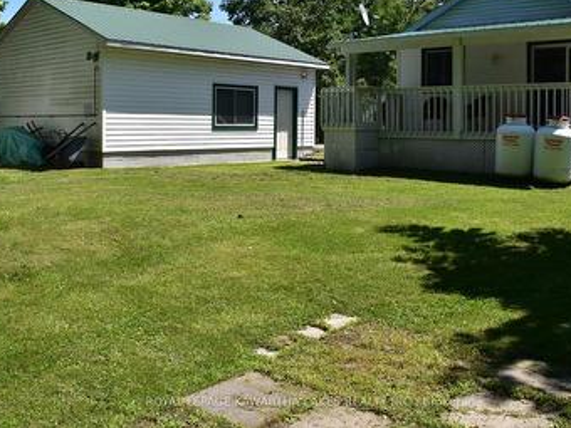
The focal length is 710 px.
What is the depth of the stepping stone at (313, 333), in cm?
446.1
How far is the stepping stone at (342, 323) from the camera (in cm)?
468.2
